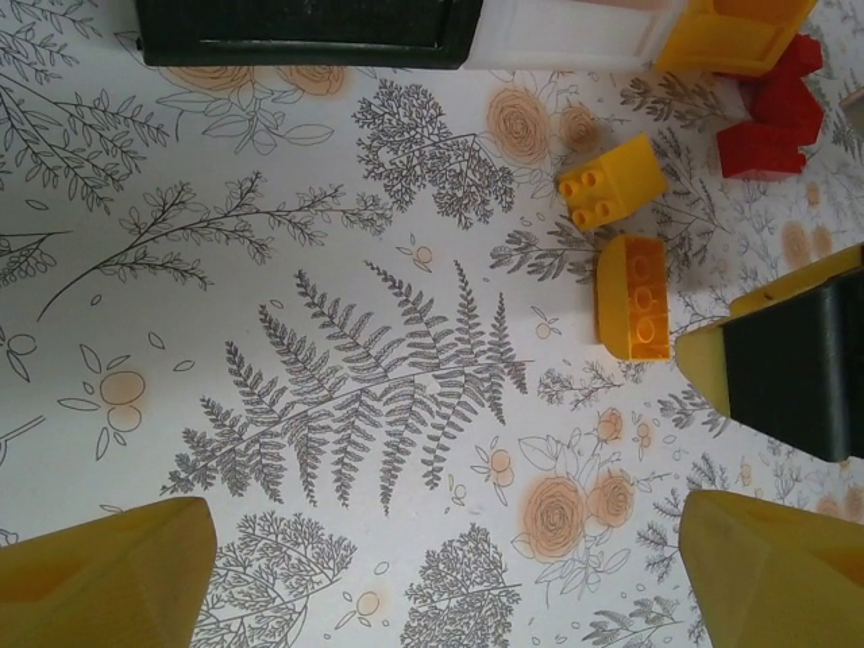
Measured at the fingertips, my distance to the red lego at column 758, row 151 is 0.352 m.
